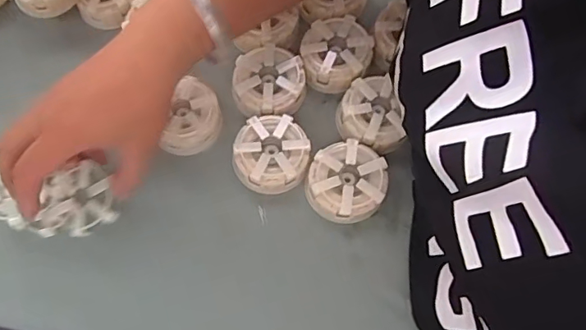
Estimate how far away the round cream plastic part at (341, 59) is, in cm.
41.2
